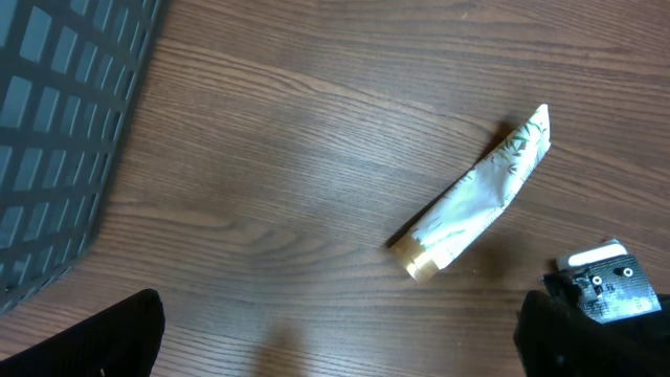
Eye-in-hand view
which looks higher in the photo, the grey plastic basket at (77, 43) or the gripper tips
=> The grey plastic basket at (77, 43).
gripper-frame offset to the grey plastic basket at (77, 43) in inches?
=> 6.5 inches to the left, 2.4 inches up and 6.4 inches forward.
